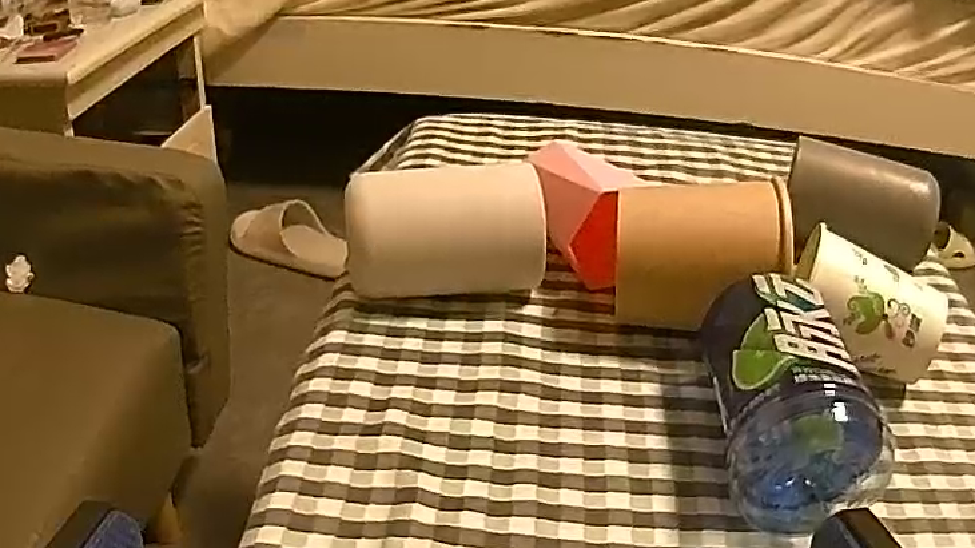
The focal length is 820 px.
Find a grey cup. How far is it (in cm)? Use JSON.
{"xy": [866, 189], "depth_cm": 47.4}
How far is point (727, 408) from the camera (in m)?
0.333
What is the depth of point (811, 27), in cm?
130.3
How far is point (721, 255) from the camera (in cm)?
38.7
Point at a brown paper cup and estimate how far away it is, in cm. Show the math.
Position in the image: (699, 255)
Edges: (615, 260), (789, 253)
Apparent size = sqrt((789 - 615)**2 + (260 - 253)**2) = 174 px
True size ~ 8.7 cm
Depth = focal length * true size / apparent size = 820 * 8.7 / 174 = 41.0 cm
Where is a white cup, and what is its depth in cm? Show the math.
Position in the image: (445, 235)
Edges: (346, 235), (545, 226)
Apparent size = sqrt((545 - 346)**2 + (235 - 226)**2) = 199 px
True size ~ 10.2 cm
Depth = focal length * true size / apparent size = 820 * 10.2 / 199 = 42.0 cm
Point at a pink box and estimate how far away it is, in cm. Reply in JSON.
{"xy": [585, 202], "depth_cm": 44.7}
